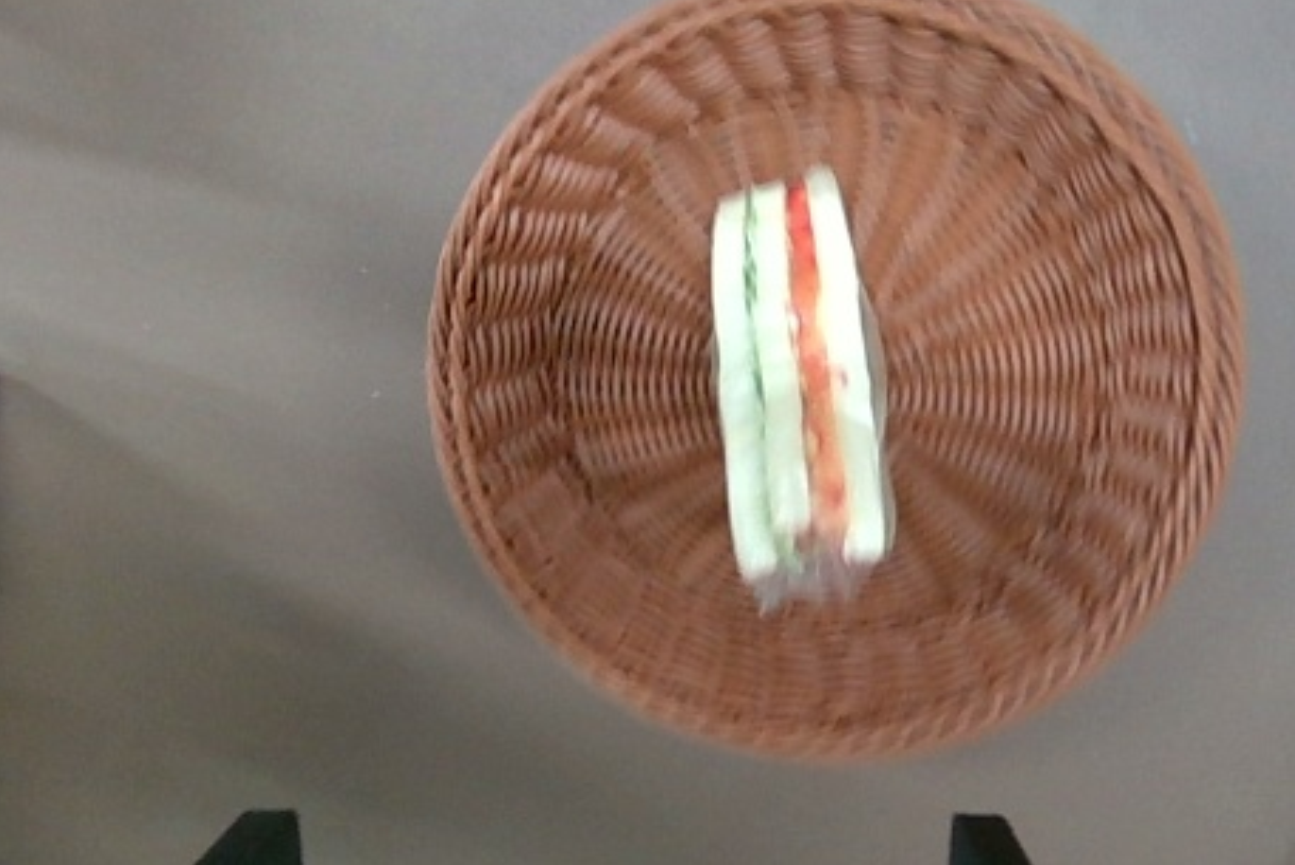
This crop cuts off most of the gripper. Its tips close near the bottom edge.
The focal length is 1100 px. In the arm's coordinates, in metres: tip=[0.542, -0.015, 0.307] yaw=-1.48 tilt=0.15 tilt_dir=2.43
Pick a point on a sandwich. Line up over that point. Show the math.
Sandwich: pixel (794, 384)
Going straight down, the gripper lands at: (735, 487)
Error right in the image ≈ 0.018 m
Error up in the image ≈ 0.029 m
Image right, in the arm's axes = (cos(yaw), sin(yaw)) = (cos(-1.48), sin(-1.48)) = (0.091, -0.996)
Image up, in the arm's axes = (-sin(yaw), cos(yaw)) = (0.996, 0.091)
Move = error right · image right + error up · image up = 0.018 · (0.091, -0.996) + 0.029 · (0.996, 0.091) = (0.031, -0.015) m
Target = tip + move = (0.542, -0.015) + (0.031, -0.015) = (0.573, -0.030) m
Length of the move = √(0.031² + (-0.015)²) = 0.034 m
Lined up before moving (within 0.02 m)? 0.034 ≥ 0.02, so no
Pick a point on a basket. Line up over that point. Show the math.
Basket: pixel (1047, 211)
Going straight down, the gripper lands at: (735, 487)
Error right in the image ≈ 0.110 m
Error up in the image ≈ 0.079 m
Image right, in the arm's axes = (cos(yaw), sin(yaw)) = (cos(-1.48), sin(-1.48)) = (0.091, -0.996)
Image up, in the arm's axes = (-sin(yaw), cos(yaw)) = (0.996, 0.091)
Move = error right · image right + error up · image up = 0.110 · (0.091, -0.996) + 0.079 · (0.996, 0.091) = (0.089, -0.102) m
Target = tip + move = (0.542, -0.015) + (0.089, -0.102) = (0.631, -0.117) m
Length of the move = √(0.089² + (-0.102)²) = 0.135 m
Lined up before moving (within 0.02 m)? 0.135 ≥ 0.02, so no
